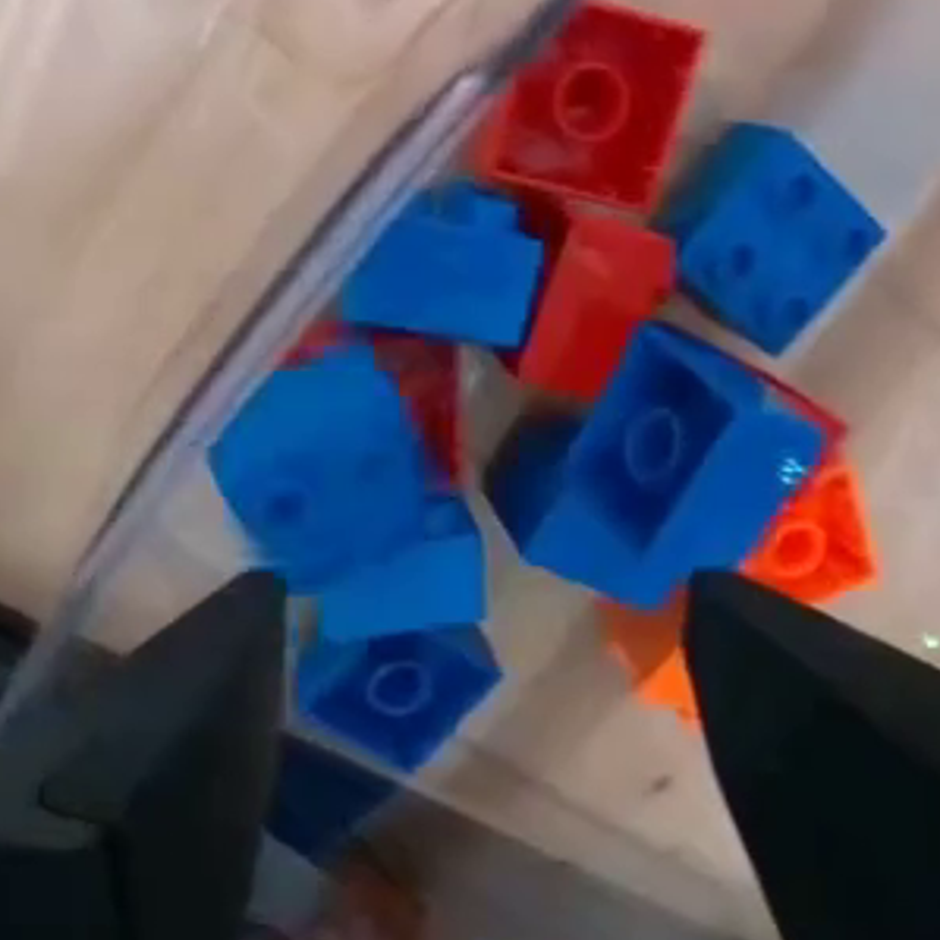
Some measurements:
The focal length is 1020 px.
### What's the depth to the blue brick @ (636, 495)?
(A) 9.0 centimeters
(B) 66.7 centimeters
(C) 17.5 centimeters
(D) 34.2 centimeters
(C) 17.5 centimeters

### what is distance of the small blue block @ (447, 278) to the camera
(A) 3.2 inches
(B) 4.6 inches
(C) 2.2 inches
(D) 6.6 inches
(D) 6.6 inches

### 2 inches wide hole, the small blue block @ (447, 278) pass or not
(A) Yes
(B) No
(A) Yes

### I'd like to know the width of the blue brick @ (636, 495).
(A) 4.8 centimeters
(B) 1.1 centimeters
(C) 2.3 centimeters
(A) 4.8 centimeters

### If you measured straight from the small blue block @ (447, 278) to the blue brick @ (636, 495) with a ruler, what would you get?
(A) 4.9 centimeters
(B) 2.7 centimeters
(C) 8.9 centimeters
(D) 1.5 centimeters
(A) 4.9 centimeters

